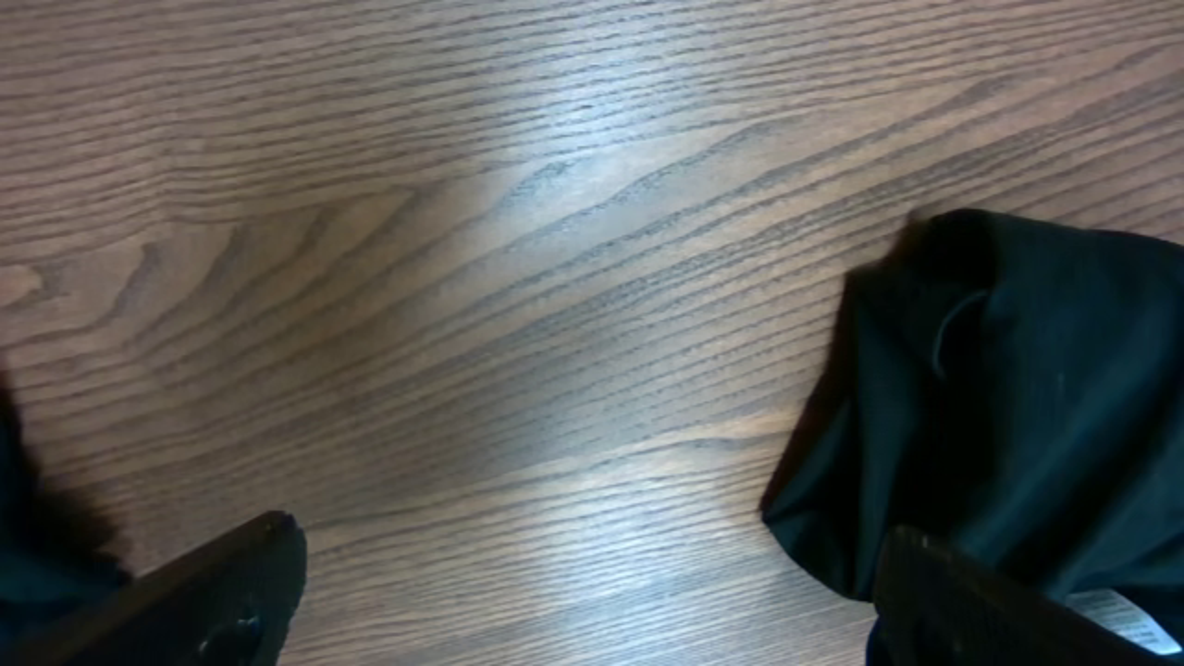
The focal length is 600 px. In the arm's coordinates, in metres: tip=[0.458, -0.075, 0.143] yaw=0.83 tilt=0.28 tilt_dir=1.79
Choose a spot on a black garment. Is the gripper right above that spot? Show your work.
Black garment: pixel (1001, 441)
Going straight down, the gripper lands at: (530, 335)
Error right in the image ≈ 0.166 m
Error up in the image ≈ -0.031 m
Image right, in the arm's axes = (cos(yaw), sin(yaw)) = (cos(0.83), sin(0.83)) = (0.675, 0.738)
Image up, in the arm's axes = (-sin(yaw), cos(yaw)) = (-0.738, 0.675)
Move = error right × image right + error up × image up = 0.166 × (0.675, 0.738) + (-0.031) × (-0.738, 0.675) = (0.135, 0.102) m
New position = tip + move = (0.458, -0.075) + (0.135, 0.102) = (0.593, 0.027) m
Length of the move = √(0.135² + 0.102²) = 0.169 m
Lined up (within 0.02 m)? 0.169 ≥ 0.02, so no
